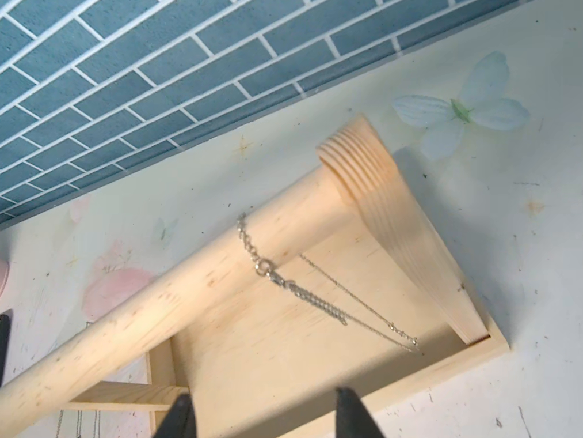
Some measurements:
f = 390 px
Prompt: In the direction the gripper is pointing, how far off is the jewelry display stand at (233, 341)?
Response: Looks like 22.6 cm.

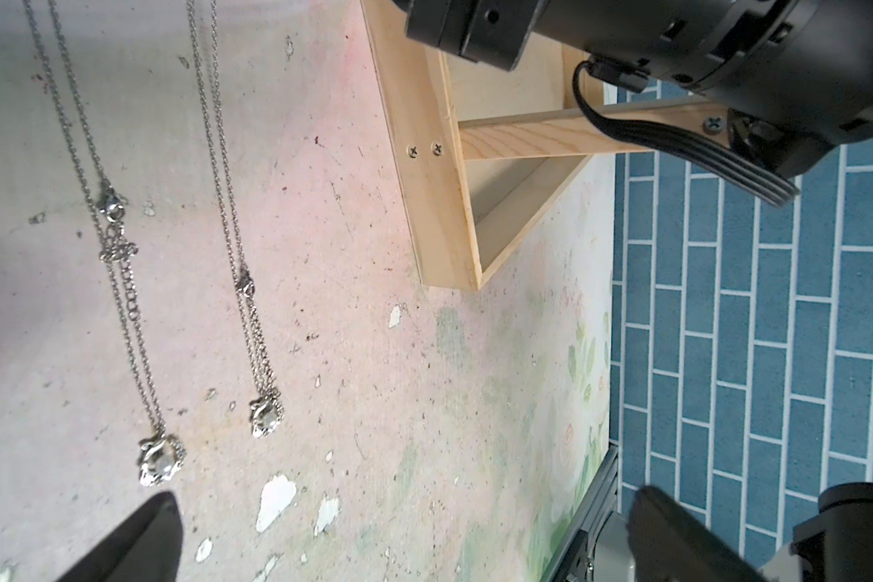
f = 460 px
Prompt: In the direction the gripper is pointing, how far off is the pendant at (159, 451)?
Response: Looks like 4.3 cm.

